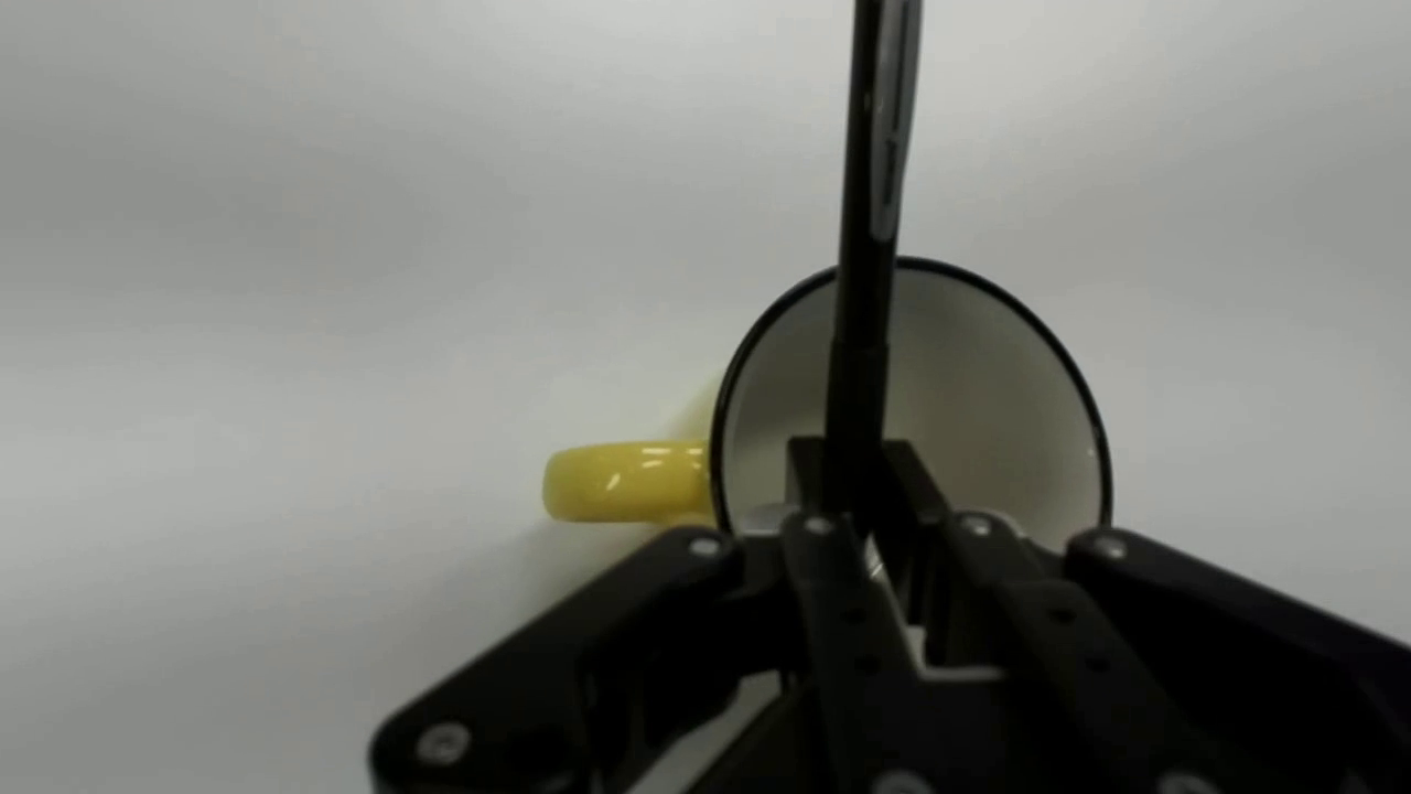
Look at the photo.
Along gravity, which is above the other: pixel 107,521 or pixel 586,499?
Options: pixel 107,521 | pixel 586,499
pixel 586,499
